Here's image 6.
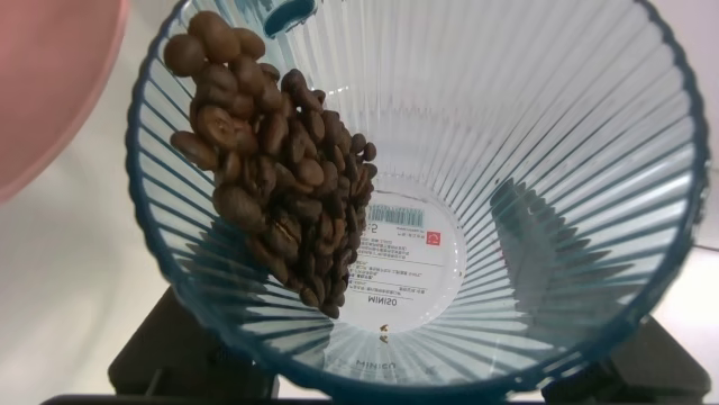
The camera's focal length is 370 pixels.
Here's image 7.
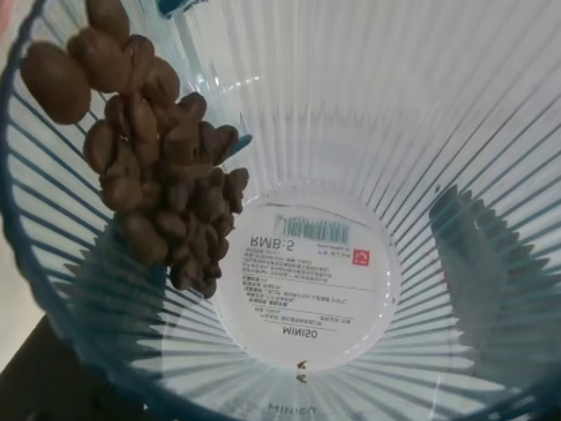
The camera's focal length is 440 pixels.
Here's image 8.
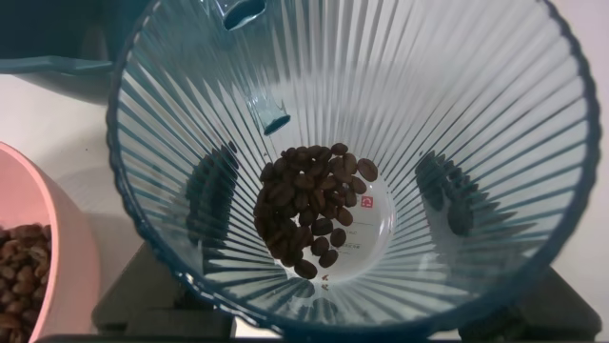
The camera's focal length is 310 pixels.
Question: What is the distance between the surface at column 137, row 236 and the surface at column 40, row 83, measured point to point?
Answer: 10.3 cm

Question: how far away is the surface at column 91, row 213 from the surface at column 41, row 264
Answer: 3.9 cm

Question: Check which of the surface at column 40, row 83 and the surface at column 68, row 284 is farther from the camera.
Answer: The surface at column 40, row 83

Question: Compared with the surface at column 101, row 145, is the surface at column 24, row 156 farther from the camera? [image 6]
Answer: No

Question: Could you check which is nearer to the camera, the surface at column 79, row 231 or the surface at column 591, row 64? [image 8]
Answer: The surface at column 79, row 231

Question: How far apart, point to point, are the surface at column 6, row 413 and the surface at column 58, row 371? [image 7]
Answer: 0.9 cm

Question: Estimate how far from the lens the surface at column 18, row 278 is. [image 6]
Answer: 16.2 cm

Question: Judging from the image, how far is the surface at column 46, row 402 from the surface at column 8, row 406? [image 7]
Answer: 0.5 cm

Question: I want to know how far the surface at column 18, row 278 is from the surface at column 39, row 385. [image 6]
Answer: 6.5 cm

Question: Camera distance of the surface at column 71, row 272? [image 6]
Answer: 18.9 cm

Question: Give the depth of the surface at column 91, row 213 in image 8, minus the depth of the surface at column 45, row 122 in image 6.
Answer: 10.1 cm

